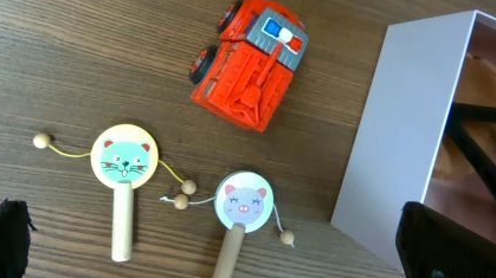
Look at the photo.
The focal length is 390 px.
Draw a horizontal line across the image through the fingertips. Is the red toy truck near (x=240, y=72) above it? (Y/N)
Y

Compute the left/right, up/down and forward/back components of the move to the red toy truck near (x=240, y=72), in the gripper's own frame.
Right 1.7 centimetres / down 3.1 centimetres / forward 15.8 centimetres

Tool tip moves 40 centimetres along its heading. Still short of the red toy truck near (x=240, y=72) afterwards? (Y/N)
N

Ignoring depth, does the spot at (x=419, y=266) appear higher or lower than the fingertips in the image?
Lower

